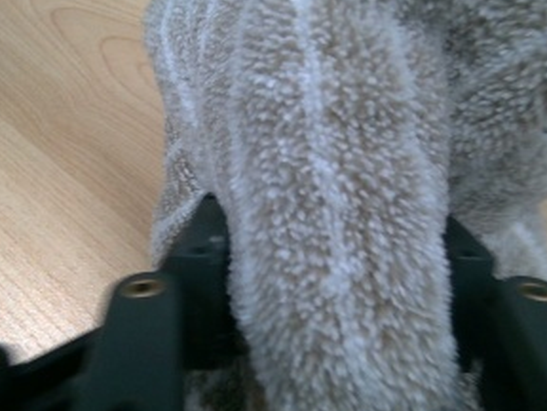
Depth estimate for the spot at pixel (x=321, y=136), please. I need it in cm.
about 6.9 cm
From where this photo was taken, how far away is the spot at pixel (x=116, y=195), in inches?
about 4.9 in
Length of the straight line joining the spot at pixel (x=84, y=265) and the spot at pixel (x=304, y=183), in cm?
about 7.4 cm
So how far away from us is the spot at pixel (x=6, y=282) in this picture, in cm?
about 11.0 cm
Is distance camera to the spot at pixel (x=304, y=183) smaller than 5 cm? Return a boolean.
false
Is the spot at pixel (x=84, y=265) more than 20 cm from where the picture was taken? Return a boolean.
false
